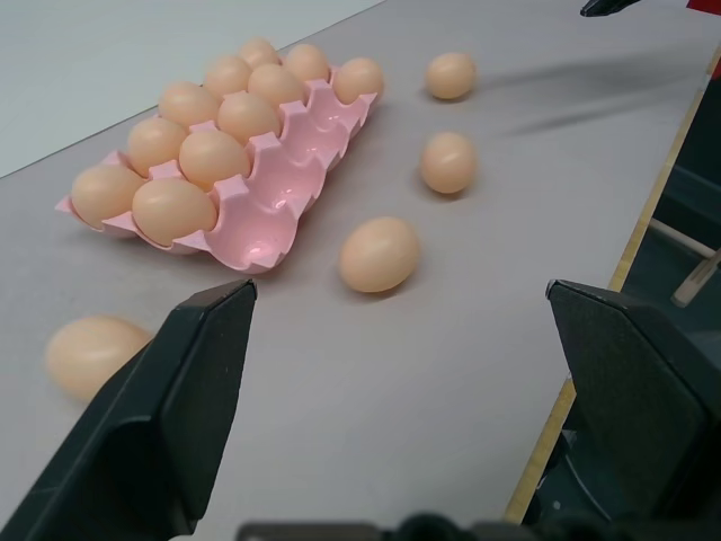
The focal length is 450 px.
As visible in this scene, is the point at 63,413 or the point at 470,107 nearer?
the point at 63,413

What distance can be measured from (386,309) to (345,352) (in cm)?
3.4

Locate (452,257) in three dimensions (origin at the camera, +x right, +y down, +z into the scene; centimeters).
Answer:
(5.3, -1.0, 25.9)

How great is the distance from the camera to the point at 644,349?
0.227 feet

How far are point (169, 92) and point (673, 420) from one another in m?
0.320

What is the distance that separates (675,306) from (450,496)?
1325 millimetres

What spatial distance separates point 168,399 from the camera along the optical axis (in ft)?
0.198

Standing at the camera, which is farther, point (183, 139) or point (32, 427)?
point (183, 139)

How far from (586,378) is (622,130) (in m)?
0.348

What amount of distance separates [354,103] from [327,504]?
266 millimetres

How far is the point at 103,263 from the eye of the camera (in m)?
0.248

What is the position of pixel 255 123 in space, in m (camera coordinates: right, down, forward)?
(-0.067, -0.095, 0.277)

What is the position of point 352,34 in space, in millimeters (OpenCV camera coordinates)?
(-10, -264, 483)

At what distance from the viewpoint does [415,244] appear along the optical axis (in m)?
0.232

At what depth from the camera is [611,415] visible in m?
0.080

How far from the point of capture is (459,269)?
0.829 feet

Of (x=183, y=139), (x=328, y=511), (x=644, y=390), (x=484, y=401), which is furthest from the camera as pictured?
(x=183, y=139)

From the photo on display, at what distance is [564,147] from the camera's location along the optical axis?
0.340 m

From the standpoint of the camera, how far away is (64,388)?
182 millimetres

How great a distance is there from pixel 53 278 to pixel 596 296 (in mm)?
264

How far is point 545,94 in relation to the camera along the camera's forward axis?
1.291ft

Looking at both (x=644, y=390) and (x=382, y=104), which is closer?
(x=644, y=390)

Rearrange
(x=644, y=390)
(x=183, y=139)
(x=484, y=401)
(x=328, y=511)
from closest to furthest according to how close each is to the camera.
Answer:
(x=644, y=390), (x=328, y=511), (x=484, y=401), (x=183, y=139)
